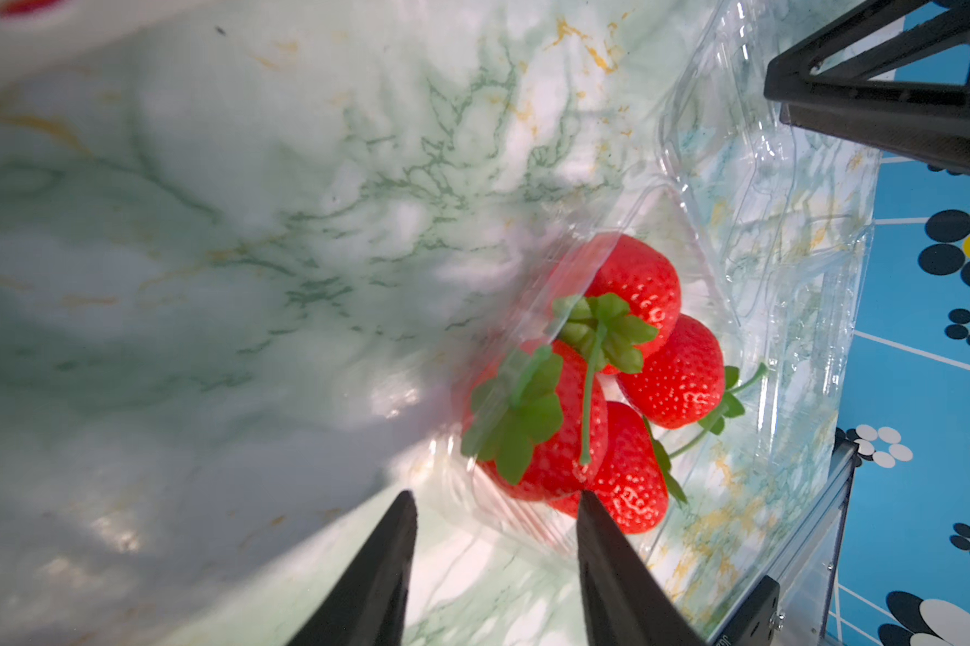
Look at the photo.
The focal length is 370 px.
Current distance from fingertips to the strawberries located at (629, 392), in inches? 2.5
